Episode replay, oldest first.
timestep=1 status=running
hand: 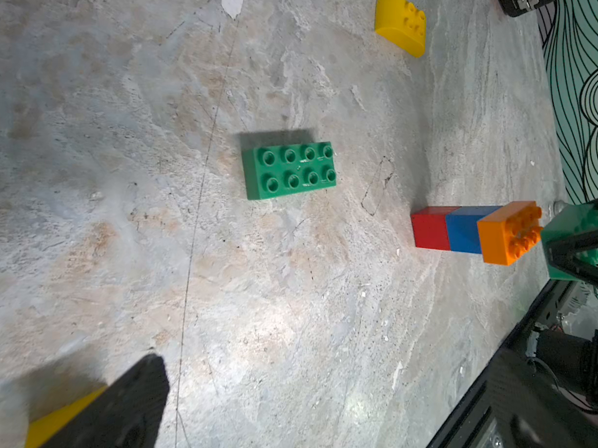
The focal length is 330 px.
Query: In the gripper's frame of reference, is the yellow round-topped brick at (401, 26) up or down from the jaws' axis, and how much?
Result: up 68 mm
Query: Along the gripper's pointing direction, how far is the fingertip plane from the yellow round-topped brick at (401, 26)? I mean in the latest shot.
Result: 272 mm
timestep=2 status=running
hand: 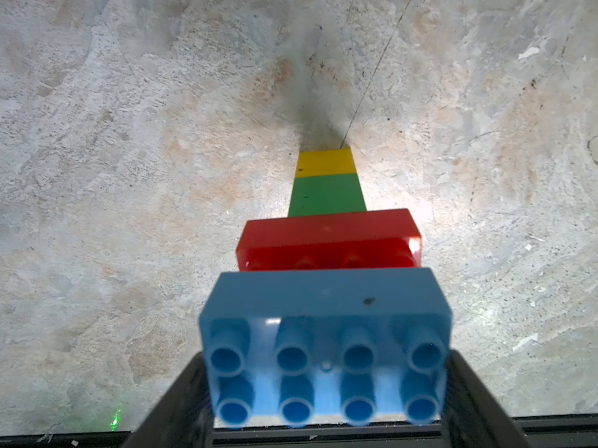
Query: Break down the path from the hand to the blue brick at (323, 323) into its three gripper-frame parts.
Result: left 1 mm, up 21 mm and back 5 mm
